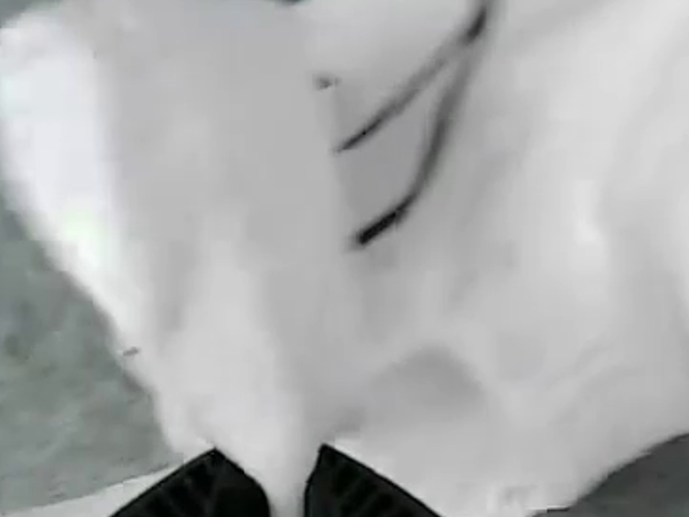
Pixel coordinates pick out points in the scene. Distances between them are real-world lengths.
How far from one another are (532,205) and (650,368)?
44 mm

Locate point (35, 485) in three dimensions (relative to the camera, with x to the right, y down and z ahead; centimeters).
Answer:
(-7.8, 5.7, 21.2)

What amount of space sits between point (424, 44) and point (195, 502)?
0.331 ft

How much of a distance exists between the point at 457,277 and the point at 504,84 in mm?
40

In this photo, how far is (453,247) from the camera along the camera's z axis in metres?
0.181

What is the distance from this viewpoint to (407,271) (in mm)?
181

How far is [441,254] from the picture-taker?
0.181m

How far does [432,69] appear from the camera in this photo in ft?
0.566

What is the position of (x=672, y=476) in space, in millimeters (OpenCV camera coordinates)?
(80, 53, 210)

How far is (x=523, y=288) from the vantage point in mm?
181

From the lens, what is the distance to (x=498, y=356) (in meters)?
0.183

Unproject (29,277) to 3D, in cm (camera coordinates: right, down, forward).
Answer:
(-7.4, 0.4, 20.0)

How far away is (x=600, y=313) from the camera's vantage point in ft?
0.592

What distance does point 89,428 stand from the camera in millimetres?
209

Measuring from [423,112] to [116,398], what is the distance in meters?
0.100

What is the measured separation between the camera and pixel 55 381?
0.675 ft

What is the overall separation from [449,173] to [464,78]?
0.019 metres
